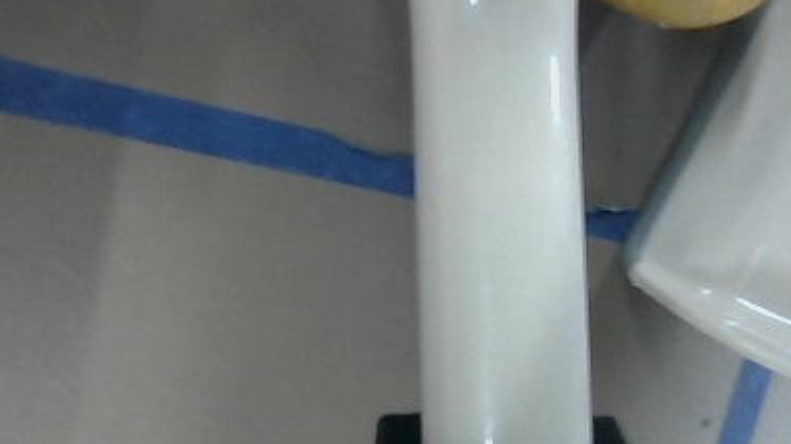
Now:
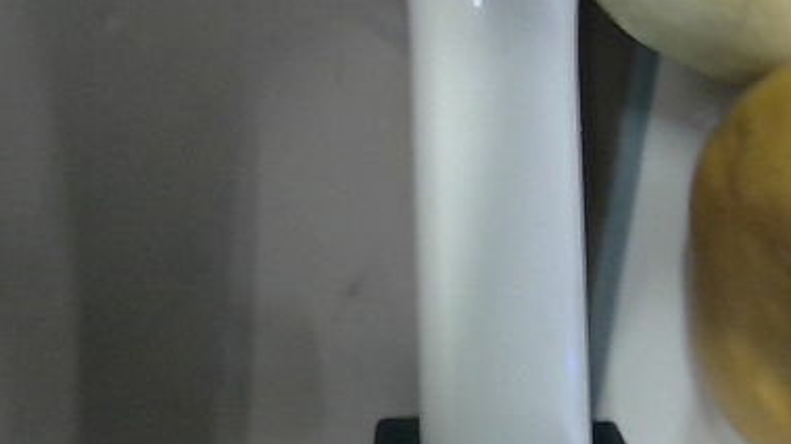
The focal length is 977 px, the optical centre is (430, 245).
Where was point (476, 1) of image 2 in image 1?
moved
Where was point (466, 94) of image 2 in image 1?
moved
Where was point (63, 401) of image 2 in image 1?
out of view
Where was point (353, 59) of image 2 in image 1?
out of view
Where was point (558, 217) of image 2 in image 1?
moved
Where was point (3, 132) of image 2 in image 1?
out of view
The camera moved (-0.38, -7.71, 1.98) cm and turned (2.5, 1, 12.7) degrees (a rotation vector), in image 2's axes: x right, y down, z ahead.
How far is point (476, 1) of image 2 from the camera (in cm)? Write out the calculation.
Match in image 1: it moved, so can't triangulate
Depth by eye ≈ 13.6 cm
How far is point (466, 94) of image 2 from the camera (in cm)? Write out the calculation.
Match in image 1: it moved, so can't triangulate
Depth by eye ≈ 13.6 cm
